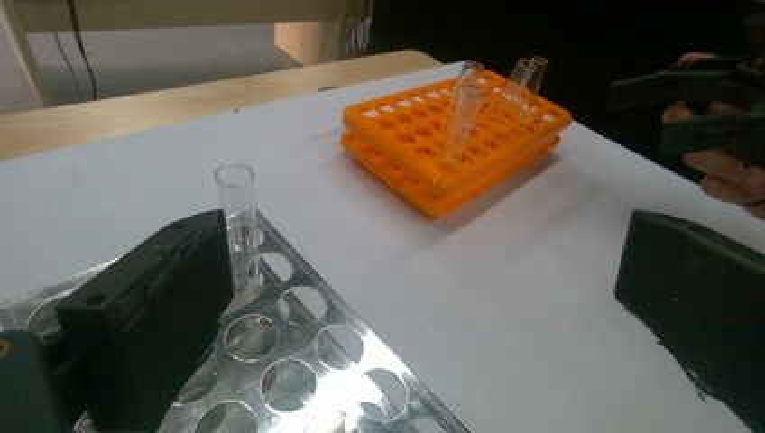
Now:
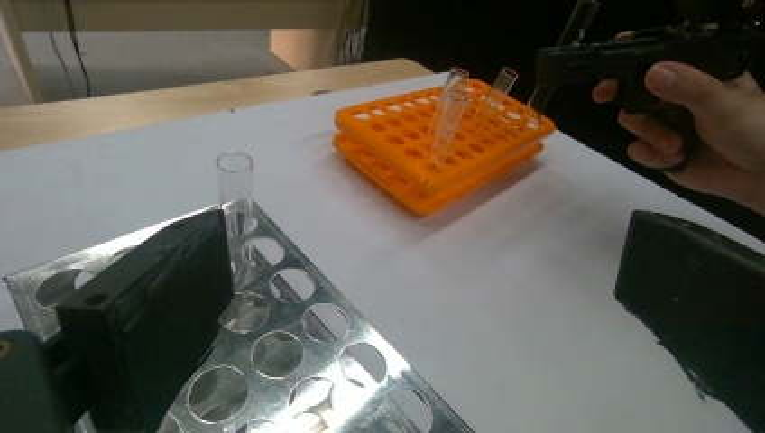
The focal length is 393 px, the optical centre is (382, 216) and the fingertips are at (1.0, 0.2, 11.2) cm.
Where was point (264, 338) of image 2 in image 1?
[273, 365]
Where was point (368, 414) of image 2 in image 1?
out of view
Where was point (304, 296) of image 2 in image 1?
[315, 315]
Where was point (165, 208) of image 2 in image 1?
[167, 217]
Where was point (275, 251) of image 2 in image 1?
[283, 267]
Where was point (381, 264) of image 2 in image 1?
[394, 270]
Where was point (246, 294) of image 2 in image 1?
[253, 316]
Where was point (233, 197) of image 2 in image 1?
[236, 210]
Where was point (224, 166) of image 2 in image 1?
[224, 180]
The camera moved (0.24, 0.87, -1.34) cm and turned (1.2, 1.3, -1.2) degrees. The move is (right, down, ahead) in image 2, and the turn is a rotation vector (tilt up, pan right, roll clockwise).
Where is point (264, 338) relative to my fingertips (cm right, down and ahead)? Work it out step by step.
In image 1: (273, 365)
Lens distortion: small
With the camera's turn undone = (273, 365) rotated by (-1.2, -1.3, 1.2) degrees = (259, 373)
Shift in y = 373 - 338 = 35 px
Pixels from centre = 373 - 216 = 157 px
Depth = (focal length × move down - pixels from centre × move ahead) / shift = (393 × 0.87 - 157 × (-1.34)) / 35 = (341.91 - (-210.38)) / 35 = 552.29 / 35 = 15.8 cm
Right of the camera = (x - centre x) × depth / focal length = (264 - 382) × 15.8 / 393 = -4.7 cm
Down from the camera = (y - centre y) × depth / focal length = (338 - 216) × 15.8 / 393 = 4.9 cm
From the fingertips = (right, down, depth) - fingertips = (-4.7, 4.9, 15.8) - (1.0, 0.2, 11.2) = (-5.7, 4.7, 4.6) cm
Would the fingertips close on that exact spot? no
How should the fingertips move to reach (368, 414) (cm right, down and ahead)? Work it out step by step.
In image 1: out of view, so can't triangulate
Estimated depth ≈ 13.7 cm
Right of the camera = (x - centre x) × depth / focal length = (368 - 382) × 13.7 / 393 = -0.5 cm
Down from the camera = (y - centre y) × depth / focal length = (414 - 216) × 13.7 / 393 = 6.9 cm
From the fingertips = (right, down, depth) - fingertips = (-0.5, 6.9, 13.7) - (1.0, 0.2, 11.2) = (-1.5, 6.7, 2.5) cm
Would the fingertips close on that exact spot? no
